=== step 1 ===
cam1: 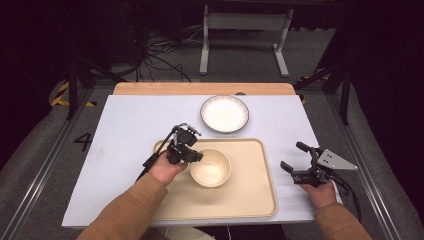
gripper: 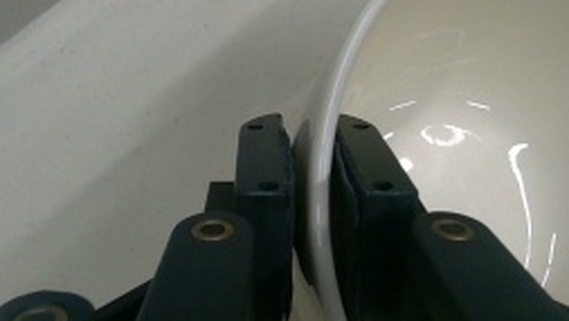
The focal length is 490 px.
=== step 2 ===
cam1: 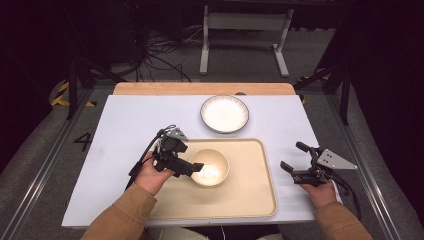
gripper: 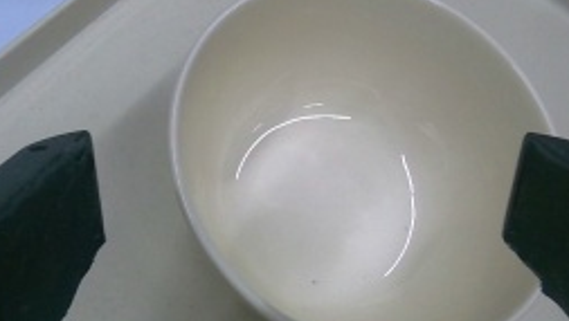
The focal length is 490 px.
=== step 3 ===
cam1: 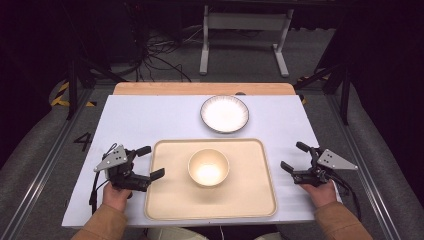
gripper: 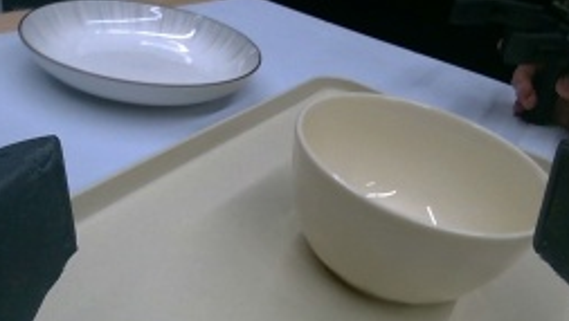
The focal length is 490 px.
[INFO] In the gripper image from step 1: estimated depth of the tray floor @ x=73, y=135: 13.6 cm.
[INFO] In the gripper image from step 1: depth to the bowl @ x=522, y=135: 13.9 cm.
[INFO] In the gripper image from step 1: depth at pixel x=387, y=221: 7.6 cm.
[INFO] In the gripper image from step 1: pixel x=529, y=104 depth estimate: 13.3 cm.
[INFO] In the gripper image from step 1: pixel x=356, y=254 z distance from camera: 7.8 cm.
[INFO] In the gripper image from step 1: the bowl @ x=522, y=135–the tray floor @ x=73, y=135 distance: 12.6 cm.
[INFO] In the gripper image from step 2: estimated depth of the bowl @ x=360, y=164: 21.3 cm.
